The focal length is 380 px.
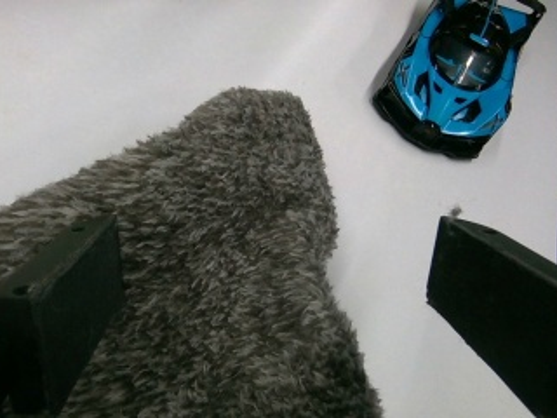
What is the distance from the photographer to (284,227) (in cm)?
12.8

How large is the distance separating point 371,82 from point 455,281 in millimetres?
172

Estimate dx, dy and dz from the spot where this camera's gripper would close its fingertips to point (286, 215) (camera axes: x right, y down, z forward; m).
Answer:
(0.004, -0.005, 0.016)

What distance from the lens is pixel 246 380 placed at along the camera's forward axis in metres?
0.10

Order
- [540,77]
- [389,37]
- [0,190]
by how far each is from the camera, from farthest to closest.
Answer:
[540,77] → [389,37] → [0,190]

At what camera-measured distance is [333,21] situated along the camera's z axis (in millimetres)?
260

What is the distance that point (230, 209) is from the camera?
116mm

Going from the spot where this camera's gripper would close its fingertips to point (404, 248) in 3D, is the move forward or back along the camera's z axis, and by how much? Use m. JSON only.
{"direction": "forward", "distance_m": 0.071}

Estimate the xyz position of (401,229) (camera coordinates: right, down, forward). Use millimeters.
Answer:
(59, 10, 190)

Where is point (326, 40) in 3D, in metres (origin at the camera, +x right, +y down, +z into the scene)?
(0.030, -0.108, 0.247)

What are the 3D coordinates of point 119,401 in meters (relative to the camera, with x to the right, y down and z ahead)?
(-0.038, 0.046, 0.086)

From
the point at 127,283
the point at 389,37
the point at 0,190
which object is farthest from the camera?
the point at 389,37

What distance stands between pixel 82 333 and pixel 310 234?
78 mm

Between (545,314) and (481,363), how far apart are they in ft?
0.37

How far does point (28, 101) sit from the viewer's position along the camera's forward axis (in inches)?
6.59

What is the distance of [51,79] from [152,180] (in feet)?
0.40

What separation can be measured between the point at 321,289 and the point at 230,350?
3.2 centimetres

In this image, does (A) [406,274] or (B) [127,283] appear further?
(A) [406,274]

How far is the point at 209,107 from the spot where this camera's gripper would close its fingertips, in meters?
0.05

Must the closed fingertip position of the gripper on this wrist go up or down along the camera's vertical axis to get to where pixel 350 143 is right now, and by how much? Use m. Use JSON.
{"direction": "up", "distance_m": 0.043}

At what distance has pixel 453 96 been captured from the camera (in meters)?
0.21

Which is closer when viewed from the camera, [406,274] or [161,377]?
[161,377]

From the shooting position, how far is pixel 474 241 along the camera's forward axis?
88 mm

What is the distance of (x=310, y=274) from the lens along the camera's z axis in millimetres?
117

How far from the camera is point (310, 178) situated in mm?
139

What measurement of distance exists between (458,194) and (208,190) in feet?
0.51

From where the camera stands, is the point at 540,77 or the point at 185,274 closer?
the point at 185,274
